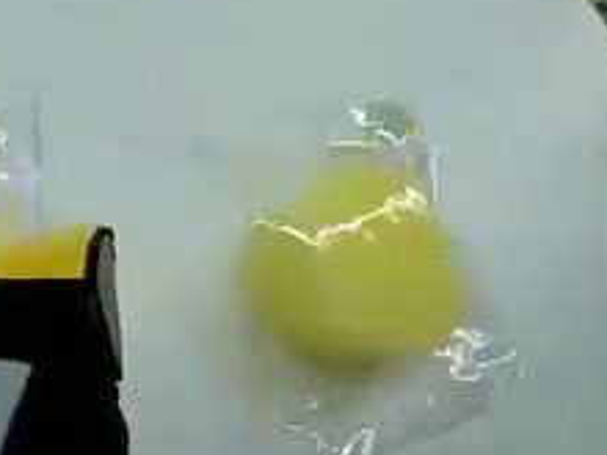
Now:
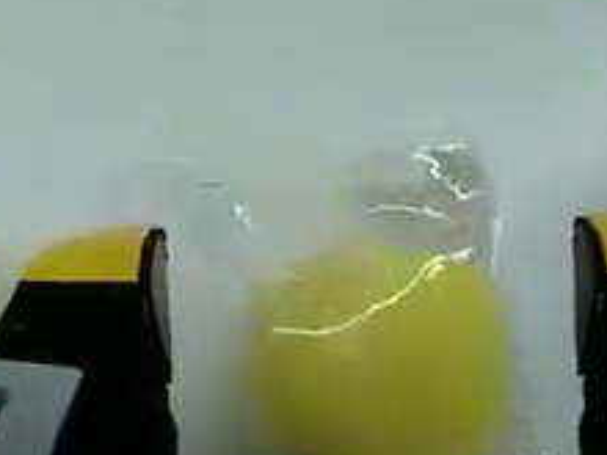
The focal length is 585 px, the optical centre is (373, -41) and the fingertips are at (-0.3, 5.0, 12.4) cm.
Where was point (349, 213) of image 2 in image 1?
[312, 158]
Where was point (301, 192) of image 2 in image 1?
[267, 153]
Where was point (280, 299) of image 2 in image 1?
[262, 226]
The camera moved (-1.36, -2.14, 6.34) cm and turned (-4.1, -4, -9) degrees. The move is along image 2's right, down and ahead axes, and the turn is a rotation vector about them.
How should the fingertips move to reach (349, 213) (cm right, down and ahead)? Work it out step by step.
Match in image 1: (312, 158)
Lens distortion: too large to triangulate
Depth by eye ≈ 19.4 cm
Right of the camera ≈ -0.9 cm
Down from the camera ≈ 9.0 cm
From the fingertips = (right, down, depth) − fingertips = (-0.9, 9.0, 19.4) − (-0.3, 5.0, 12.4) = (-0.6, 4.0, 7.0) cm
Between the fingers? no
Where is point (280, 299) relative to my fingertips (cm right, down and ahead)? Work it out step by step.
Match in image 1: (262, 226)
Lens distortion: too large to triangulate
Depth by eye ≈ 15.5 cm
Right of the camera ≈ -2.8 cm
Down from the camera ≈ 10.4 cm
From the fingertips = (right, down, depth) − fingertips = (-2.8, 10.4, 15.5) − (-0.3, 5.0, 12.4) = (-2.5, 5.4, 3.1) cm
Between the fingers? no
